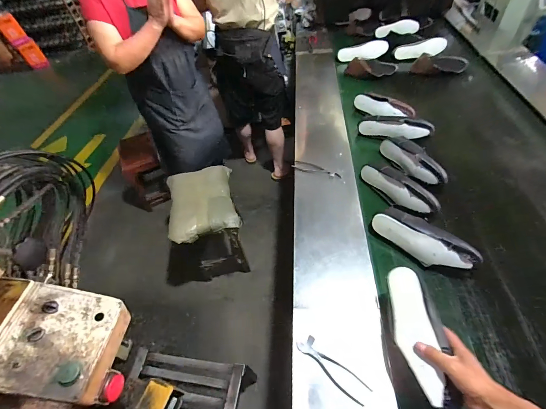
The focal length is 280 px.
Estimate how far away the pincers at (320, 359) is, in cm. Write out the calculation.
Edge pixels: (296, 344), (364, 405)
Physical size across the line of sight ≈ 21.1 cm
Size in pixels = √((364 − 296)² + (405 − 344)²) = 91 px
Distance from the camera = focal length × physical size ÷ size in pixels = 280 × 21.1 ÷ 91 = 64.9 cm
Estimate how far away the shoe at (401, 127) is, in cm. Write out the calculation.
Edge pixels: (357, 124), (435, 129)
Physical size across the line of sight ≈ 31.1 cm
Size in pixels = √((435 − 357)² + (129 − 124)²) = 78 px
Distance from the camera = focal length × physical size ÷ size in pixels = 280 × 31.1 ÷ 78 = 111.6 cm
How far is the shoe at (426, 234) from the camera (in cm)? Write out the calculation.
Edge pixels: (374, 215), (471, 268)
Physical size across the line of sight ≈ 31.9 cm
Size in pixels = √((471 − 374)² + (268 − 215)²) = 111 px
Distance from the camera = focal length × physical size ÷ size in pixels = 280 × 31.9 ÷ 111 = 80.5 cm
